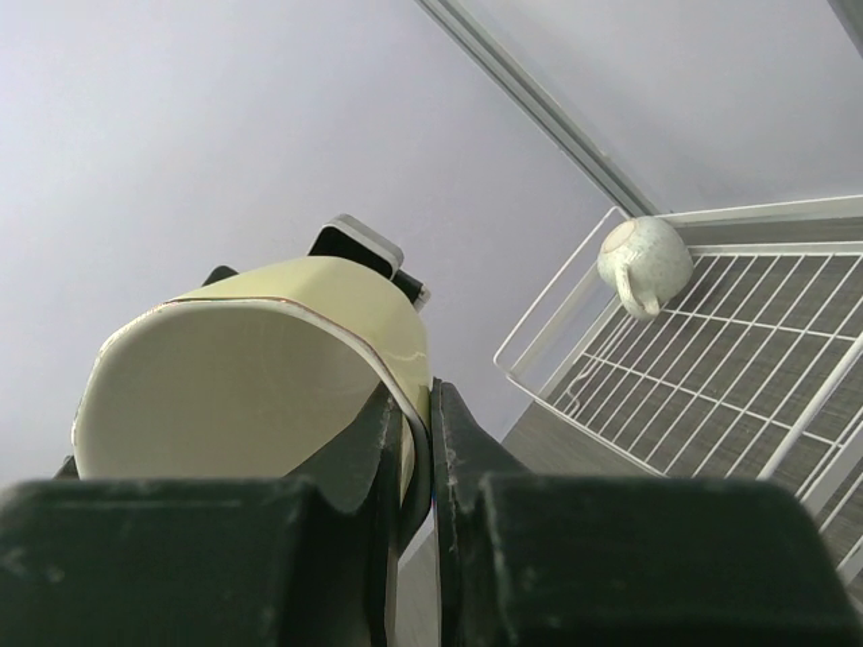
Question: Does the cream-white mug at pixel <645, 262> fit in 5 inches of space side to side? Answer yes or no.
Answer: yes

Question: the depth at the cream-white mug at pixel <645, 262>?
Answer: 23 inches

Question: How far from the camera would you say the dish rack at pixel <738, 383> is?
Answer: 20 inches

